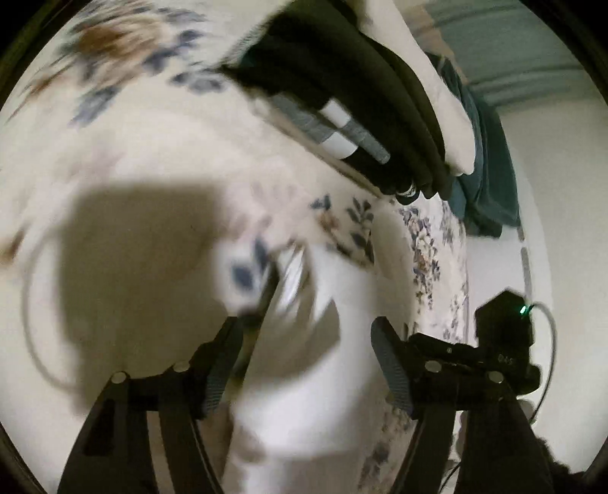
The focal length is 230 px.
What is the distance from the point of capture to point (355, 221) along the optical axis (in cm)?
27.5

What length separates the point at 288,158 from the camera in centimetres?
22.3

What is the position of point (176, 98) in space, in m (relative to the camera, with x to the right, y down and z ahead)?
(-0.108, -0.132, 0.139)

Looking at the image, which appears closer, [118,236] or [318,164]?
[118,236]

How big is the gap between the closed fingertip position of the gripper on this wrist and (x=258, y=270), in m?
0.064

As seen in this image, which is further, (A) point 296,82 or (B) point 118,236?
(A) point 296,82

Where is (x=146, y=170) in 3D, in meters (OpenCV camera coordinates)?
(-0.109, -0.060, 0.125)

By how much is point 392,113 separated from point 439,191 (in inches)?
6.11

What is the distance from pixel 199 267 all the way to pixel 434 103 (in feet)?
0.896

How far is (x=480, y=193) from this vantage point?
672 millimetres

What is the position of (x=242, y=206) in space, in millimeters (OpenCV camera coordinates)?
(-50, -40, 178)

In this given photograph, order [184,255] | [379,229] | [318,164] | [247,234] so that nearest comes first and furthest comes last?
[184,255]
[247,234]
[318,164]
[379,229]

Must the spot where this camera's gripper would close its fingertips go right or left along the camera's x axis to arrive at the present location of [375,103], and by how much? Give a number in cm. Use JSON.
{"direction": "right", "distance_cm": 6.3}

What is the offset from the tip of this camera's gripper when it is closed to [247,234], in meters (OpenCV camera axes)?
(-0.045, -0.052, 0.047)

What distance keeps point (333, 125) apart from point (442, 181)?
0.543 feet

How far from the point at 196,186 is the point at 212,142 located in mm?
45

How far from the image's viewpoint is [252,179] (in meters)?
0.189

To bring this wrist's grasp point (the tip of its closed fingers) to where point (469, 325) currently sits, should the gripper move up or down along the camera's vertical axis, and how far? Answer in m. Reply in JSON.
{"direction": "down", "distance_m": 0.274}

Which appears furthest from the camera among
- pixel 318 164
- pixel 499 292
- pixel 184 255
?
pixel 499 292

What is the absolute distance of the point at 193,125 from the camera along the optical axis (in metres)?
0.152

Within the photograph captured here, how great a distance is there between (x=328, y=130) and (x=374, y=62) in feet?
0.280

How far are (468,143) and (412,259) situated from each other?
0.747ft

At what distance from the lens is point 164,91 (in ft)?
0.428

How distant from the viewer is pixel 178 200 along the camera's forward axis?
140 millimetres

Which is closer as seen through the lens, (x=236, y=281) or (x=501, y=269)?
(x=236, y=281)

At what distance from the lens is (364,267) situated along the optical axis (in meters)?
0.273

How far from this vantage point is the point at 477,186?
651 mm
